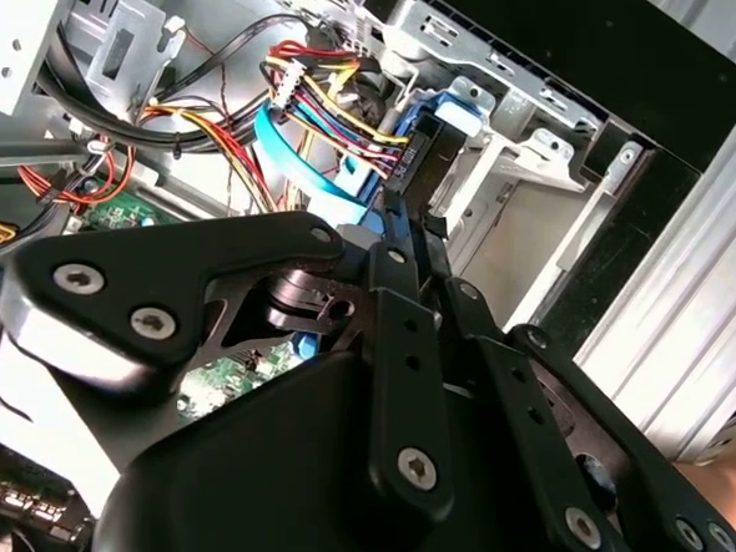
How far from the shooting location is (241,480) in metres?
0.060

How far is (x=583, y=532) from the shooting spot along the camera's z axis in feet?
0.216

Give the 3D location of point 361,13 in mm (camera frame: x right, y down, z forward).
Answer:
(-2, -88, 163)

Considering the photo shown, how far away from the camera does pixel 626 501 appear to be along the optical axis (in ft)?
0.298

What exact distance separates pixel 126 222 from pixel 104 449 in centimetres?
29.5

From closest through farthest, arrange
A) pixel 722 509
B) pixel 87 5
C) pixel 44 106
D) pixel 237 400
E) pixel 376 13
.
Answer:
1. pixel 237 400
2. pixel 376 13
3. pixel 44 106
4. pixel 87 5
5. pixel 722 509

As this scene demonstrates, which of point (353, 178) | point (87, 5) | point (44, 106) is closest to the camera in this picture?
point (353, 178)

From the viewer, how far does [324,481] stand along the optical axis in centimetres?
6.5

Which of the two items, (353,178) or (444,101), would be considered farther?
(353,178)

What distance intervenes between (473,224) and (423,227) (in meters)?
0.202

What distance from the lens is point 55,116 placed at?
0.840 ft

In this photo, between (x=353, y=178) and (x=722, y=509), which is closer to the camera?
(x=353, y=178)

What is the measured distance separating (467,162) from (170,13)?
0.228 meters

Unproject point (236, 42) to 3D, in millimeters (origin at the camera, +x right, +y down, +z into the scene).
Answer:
(-81, -143, 299)

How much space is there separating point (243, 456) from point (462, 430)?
3.9 centimetres

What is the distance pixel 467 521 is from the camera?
69 mm

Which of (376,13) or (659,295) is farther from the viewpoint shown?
(659,295)

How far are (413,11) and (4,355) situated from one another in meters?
0.147

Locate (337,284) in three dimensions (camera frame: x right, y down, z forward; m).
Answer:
(-0.007, 0.002, 0.108)

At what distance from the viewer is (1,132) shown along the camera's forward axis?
0.224 meters

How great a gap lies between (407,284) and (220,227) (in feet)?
0.139

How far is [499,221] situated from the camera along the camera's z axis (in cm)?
31.8

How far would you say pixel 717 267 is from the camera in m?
0.362
